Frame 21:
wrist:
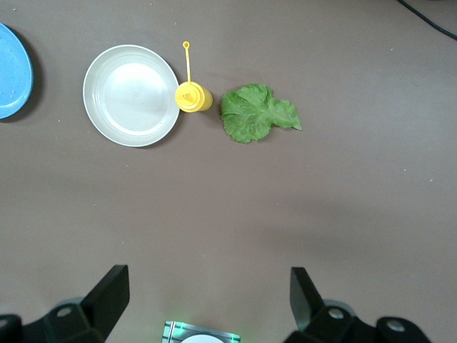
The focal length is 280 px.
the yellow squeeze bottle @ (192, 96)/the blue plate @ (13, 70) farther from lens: The blue plate
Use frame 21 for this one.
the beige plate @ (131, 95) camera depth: 571 millimetres
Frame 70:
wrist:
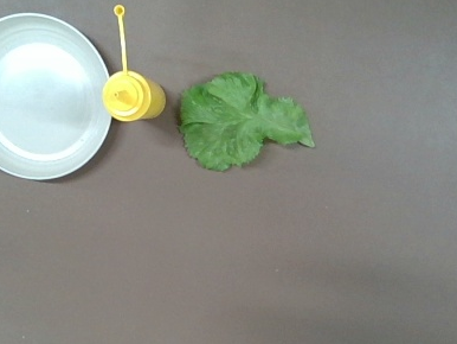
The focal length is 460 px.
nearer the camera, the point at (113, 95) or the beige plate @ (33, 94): The point at (113, 95)
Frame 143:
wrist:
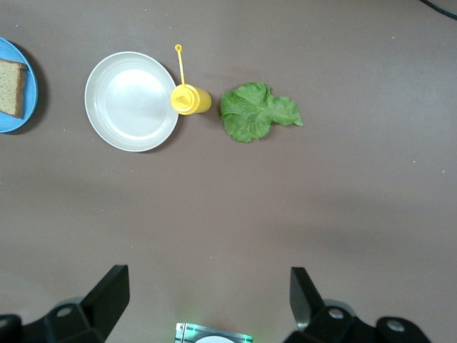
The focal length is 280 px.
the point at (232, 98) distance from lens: 556 millimetres
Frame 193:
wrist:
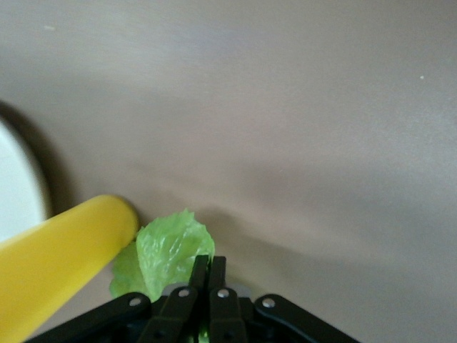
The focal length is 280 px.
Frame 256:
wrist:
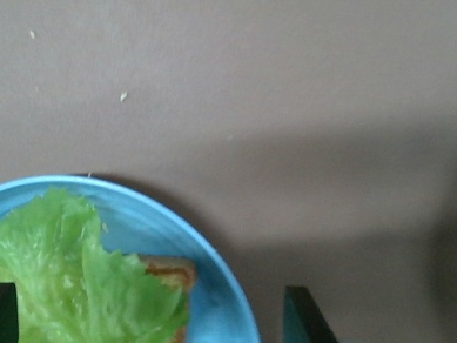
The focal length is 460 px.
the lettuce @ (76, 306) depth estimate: 220 millimetres
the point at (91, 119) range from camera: 240 millimetres
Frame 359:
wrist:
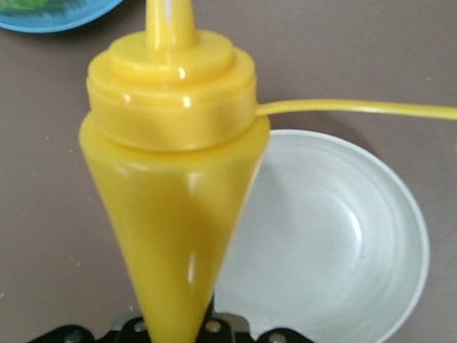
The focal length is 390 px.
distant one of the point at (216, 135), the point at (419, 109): The point at (419, 109)
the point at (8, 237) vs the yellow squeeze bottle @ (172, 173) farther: The point at (8, 237)
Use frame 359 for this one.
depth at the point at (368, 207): 284 millimetres
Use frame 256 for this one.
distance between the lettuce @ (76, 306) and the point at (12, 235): 46 millimetres
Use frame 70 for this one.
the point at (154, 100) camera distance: 487 millimetres
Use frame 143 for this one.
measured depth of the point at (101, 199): 638 millimetres
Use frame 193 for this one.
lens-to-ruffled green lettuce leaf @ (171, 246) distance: 169 millimetres
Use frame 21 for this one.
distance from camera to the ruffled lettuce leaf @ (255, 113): 565 millimetres
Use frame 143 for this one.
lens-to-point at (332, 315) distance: 102 millimetres
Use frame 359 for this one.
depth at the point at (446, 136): 270 millimetres
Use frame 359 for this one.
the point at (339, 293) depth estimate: 315 millimetres
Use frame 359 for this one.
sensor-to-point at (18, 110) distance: 280 millimetres
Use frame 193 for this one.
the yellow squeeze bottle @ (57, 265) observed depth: 146 millimetres
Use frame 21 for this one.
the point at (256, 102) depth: 558 millimetres
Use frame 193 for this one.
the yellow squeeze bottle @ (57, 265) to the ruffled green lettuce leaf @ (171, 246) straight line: 61 millimetres
